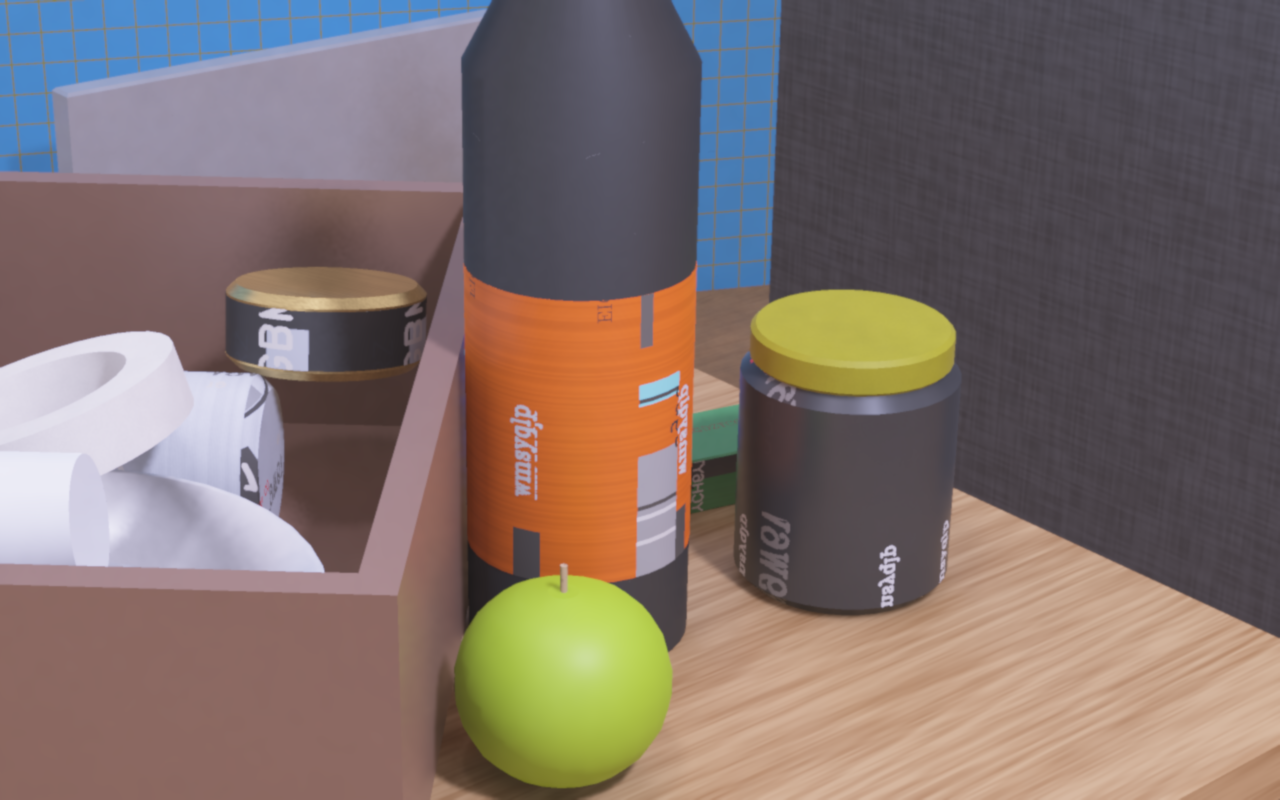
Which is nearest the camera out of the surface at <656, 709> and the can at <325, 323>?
The surface at <656, 709>
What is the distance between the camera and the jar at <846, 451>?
Around 0.936 m
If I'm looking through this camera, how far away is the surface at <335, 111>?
Around 3.108 m
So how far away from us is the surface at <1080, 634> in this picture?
Around 0.960 m
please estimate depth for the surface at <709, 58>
Around 3.519 m
